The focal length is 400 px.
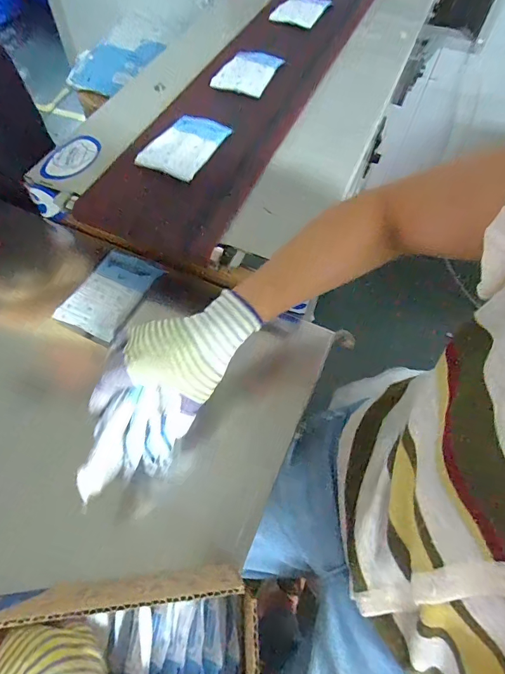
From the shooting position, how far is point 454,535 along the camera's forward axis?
0.30m

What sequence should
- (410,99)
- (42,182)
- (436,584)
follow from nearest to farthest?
(436,584)
(42,182)
(410,99)

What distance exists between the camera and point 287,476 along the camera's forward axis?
0.55 m

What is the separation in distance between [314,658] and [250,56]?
2.890 feet

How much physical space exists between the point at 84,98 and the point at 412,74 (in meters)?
0.90

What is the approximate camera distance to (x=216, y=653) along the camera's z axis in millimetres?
263

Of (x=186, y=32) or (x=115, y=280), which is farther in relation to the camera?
(x=186, y=32)

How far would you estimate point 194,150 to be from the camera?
0.55m

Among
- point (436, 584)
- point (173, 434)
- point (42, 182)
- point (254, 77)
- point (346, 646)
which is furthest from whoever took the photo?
point (254, 77)

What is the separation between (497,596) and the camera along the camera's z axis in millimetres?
276

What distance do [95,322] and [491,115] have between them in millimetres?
1326

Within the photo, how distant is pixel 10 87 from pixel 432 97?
1.12 m

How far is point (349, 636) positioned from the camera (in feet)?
1.48

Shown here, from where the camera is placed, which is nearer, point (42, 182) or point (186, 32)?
point (42, 182)

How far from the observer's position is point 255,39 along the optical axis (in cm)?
99.9

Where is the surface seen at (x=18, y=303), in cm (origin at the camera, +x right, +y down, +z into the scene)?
(-43.8, -6.2, 72.3)

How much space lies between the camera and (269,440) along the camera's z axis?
56.8 centimetres

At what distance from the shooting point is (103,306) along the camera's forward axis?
1.677ft

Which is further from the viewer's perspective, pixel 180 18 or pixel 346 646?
pixel 180 18

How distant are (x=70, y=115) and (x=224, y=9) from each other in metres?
1.23

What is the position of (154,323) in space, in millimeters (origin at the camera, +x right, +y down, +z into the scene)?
(-96, -13, 383)

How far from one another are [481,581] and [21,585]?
0.82 metres

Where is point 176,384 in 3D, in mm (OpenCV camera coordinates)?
(-71, 43, 370)
